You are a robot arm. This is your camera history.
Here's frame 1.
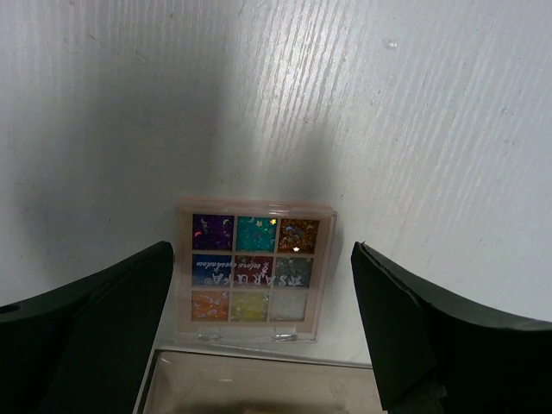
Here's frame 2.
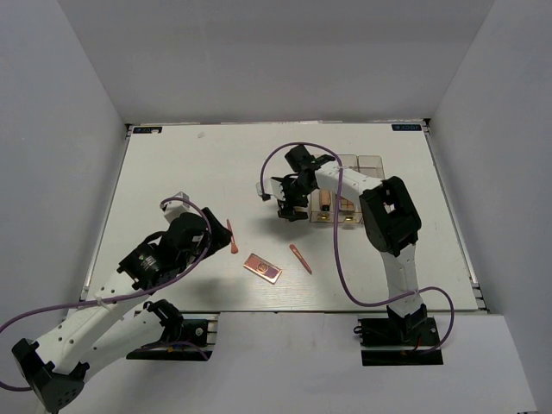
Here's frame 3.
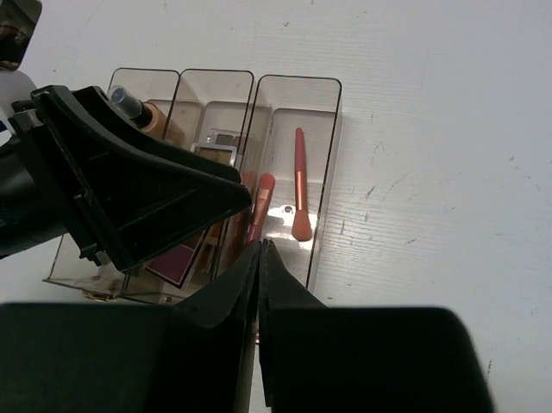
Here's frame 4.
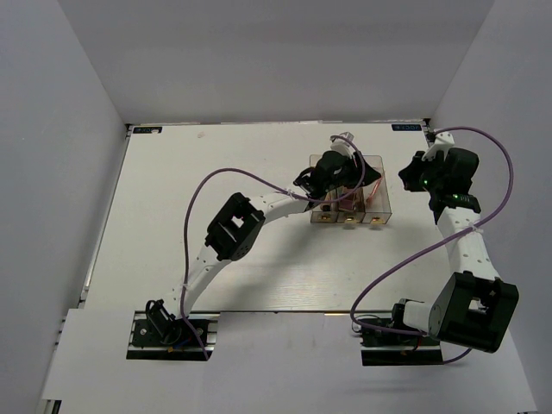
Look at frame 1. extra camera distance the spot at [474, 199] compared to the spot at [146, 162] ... 25 mm
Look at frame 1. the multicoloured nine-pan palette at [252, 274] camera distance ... 161 mm
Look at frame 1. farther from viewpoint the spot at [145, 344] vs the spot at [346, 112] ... the spot at [346, 112]
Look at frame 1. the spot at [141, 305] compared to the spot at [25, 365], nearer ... the spot at [25, 365]
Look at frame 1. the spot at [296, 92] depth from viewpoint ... 136 mm
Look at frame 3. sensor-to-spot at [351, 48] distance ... 370 mm
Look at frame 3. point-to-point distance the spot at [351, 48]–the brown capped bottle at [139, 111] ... 235 mm
